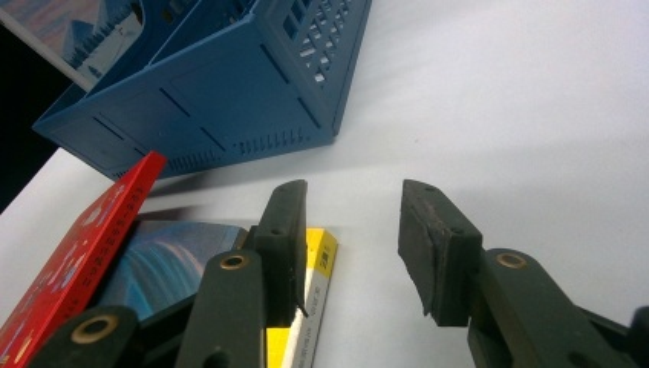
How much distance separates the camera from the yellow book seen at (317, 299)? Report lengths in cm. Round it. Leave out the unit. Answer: 15
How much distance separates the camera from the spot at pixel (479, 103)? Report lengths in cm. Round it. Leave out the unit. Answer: 18
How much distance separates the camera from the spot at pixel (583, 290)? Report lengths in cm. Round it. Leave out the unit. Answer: 11
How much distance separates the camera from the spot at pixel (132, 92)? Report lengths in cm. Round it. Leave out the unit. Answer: 21
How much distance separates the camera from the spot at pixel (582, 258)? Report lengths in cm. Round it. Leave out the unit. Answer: 11
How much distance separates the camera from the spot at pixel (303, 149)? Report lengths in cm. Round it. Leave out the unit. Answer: 22
